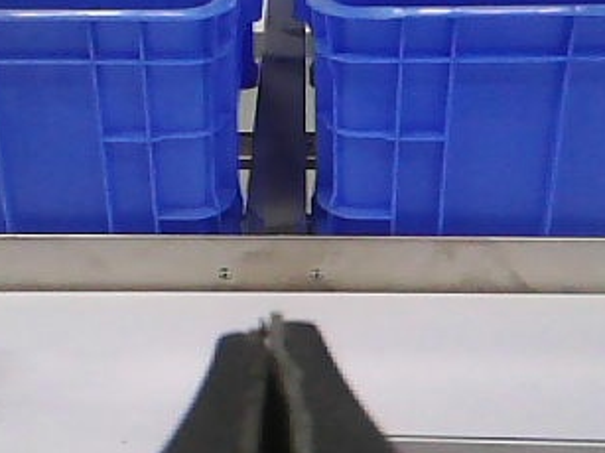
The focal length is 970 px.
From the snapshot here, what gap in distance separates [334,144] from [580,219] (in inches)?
6.07

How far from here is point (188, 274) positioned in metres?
0.600

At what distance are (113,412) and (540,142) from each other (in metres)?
0.280

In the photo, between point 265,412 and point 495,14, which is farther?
point 495,14

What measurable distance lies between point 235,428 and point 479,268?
518 millimetres

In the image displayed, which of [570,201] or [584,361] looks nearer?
[584,361]

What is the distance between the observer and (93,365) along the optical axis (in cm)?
52.4

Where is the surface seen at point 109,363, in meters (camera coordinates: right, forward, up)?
(-0.104, 0.526, -0.073)

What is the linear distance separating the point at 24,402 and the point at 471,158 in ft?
0.923

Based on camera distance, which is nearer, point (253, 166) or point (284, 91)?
point (253, 166)

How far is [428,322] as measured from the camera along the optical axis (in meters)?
0.566

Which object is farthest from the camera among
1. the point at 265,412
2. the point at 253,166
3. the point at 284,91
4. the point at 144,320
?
the point at 284,91

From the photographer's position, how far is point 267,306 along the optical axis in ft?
1.911

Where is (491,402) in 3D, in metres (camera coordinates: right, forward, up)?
(0.093, 0.497, -0.086)

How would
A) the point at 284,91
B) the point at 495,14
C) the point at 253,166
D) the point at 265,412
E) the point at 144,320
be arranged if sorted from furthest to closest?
the point at 284,91
the point at 253,166
the point at 144,320
the point at 495,14
the point at 265,412

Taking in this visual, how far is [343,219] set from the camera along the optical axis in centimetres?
59.4

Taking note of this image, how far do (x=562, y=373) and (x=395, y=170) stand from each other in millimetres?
143

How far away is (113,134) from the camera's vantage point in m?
0.563

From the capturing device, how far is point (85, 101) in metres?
0.552

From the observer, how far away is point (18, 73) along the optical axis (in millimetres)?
542

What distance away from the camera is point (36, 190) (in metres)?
0.586

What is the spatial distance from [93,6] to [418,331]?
44.2cm

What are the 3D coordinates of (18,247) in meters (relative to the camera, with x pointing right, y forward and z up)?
(-0.174, 0.593, -0.013)
